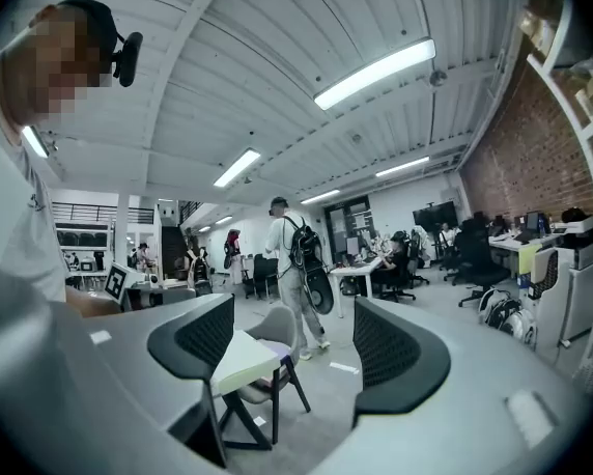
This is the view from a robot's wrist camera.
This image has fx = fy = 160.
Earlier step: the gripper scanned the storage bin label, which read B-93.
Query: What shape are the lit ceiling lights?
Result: Long rectangles
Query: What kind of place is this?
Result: An open-plan office
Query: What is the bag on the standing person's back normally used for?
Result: Carrying belongings
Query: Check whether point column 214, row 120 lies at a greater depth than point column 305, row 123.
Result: no
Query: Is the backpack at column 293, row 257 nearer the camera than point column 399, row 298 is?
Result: yes
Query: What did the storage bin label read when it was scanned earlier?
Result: B-93
